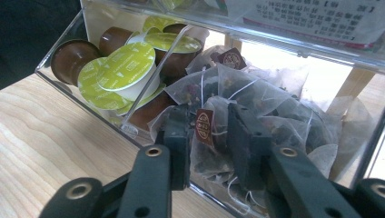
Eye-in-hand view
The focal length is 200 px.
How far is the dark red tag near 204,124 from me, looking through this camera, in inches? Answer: 3.9in
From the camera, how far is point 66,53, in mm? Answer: 196mm
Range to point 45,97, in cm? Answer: 28.8cm
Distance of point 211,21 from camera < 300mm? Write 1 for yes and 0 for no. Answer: 1
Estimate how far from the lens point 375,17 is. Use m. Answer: 0.068m
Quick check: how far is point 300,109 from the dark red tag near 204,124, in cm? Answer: 7.8cm
